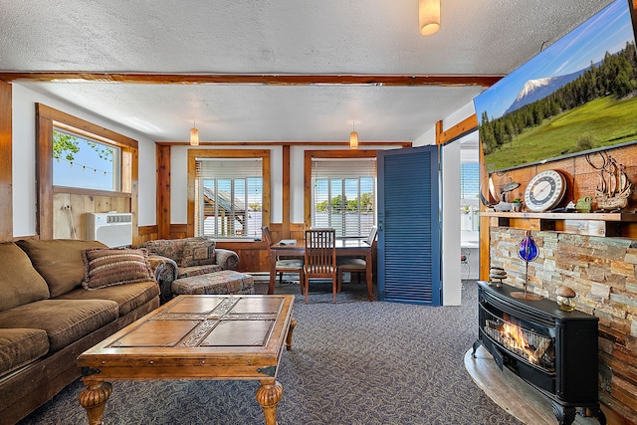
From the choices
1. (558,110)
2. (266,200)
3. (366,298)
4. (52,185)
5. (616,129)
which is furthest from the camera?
(266,200)

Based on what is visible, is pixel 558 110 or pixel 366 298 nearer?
pixel 558 110

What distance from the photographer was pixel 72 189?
3285mm

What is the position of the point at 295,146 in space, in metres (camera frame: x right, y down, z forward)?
(-0.40, -1.13, 5.10)

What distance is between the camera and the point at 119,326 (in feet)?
7.81

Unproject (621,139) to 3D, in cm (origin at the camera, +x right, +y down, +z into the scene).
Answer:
(148, -36, 145)

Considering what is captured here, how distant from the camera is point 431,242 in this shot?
12.3ft

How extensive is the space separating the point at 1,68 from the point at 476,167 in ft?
19.9

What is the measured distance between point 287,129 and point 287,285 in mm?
2438

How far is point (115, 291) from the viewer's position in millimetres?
2580

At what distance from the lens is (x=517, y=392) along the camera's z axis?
1921 millimetres

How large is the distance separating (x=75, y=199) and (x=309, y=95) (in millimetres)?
2922

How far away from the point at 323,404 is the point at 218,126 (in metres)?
3.53

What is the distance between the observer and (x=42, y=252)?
99.3 inches

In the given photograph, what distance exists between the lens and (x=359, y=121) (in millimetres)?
3842

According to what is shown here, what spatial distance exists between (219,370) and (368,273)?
107 inches

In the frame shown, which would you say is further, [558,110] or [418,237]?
[418,237]

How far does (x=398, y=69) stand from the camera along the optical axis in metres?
2.39

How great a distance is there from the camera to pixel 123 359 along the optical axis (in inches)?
56.1

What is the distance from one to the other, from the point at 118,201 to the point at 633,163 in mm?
5054

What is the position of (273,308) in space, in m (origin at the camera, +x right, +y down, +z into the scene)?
(-0.33, 0.69, 2.15)

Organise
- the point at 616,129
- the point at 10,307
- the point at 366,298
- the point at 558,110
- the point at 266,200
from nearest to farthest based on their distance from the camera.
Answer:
the point at 616,129 < the point at 558,110 < the point at 10,307 < the point at 366,298 < the point at 266,200

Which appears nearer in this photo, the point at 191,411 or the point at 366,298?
the point at 191,411
